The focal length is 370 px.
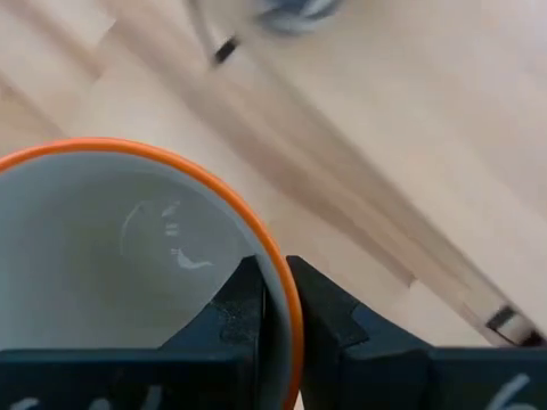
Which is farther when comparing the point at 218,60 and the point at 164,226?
the point at 218,60

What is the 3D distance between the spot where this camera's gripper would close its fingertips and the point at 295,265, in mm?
12

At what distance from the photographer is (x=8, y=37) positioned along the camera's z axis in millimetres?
391

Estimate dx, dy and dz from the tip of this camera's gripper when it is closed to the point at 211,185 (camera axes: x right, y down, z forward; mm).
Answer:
(-13, -23, -31)

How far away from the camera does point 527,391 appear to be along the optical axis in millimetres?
38

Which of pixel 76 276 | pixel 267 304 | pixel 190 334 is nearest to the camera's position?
pixel 190 334

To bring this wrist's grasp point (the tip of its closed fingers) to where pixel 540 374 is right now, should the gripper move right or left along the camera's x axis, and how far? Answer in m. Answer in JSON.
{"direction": "right", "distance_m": 0.025}

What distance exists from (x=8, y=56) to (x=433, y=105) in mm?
467

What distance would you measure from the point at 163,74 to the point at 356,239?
270 mm

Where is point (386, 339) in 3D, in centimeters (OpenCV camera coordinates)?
(1.8, 2.2, 6.2)

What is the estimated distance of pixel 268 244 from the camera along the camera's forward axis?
79mm

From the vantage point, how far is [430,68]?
386 mm

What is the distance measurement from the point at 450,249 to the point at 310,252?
14.1 centimetres

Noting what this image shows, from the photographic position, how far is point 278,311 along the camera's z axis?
0.275 ft

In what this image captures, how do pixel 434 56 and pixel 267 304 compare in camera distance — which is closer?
pixel 267 304

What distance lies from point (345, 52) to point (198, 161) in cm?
18.9

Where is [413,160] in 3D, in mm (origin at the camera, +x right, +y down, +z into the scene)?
(140, -46, 389)

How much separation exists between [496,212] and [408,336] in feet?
1.253

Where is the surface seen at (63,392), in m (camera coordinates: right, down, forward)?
(-0.020, 0.018, 0.034)

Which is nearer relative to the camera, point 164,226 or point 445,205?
point 164,226

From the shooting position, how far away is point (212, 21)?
387 mm

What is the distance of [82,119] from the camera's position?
0.391 meters

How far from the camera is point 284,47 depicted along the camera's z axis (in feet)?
1.268

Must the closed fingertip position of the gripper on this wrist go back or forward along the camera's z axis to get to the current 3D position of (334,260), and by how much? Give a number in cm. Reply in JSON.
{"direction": "forward", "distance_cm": 28.3}

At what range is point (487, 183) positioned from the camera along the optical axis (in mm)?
389

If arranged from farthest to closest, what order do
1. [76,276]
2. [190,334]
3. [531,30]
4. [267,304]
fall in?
[531,30], [76,276], [267,304], [190,334]

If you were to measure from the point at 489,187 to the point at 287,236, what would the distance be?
0.680 feet
